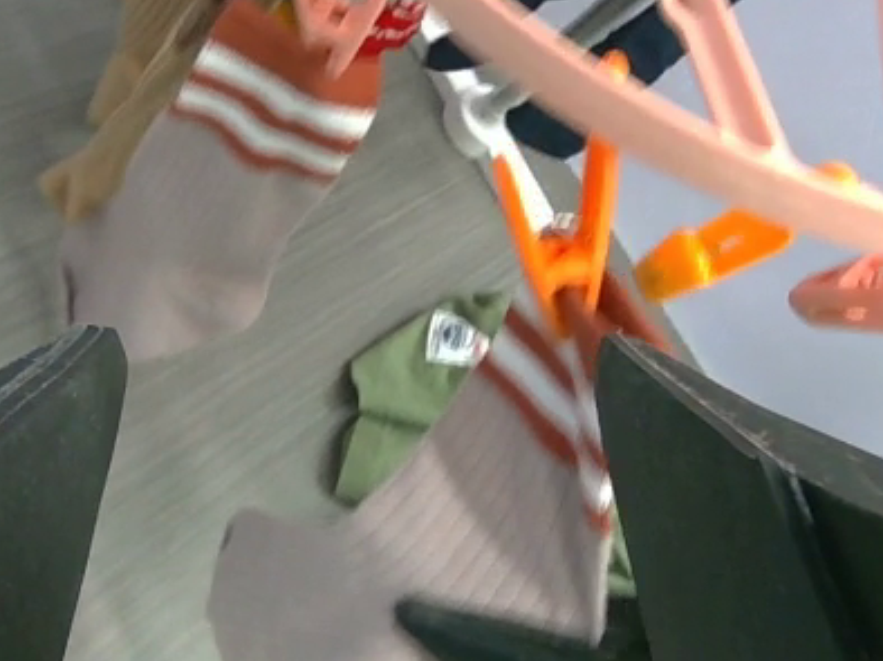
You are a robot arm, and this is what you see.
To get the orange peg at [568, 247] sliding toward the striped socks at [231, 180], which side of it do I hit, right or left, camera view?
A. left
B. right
B
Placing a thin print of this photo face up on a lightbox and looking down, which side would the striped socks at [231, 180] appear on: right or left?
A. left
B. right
A
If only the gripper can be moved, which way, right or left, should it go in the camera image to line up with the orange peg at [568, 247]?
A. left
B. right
B
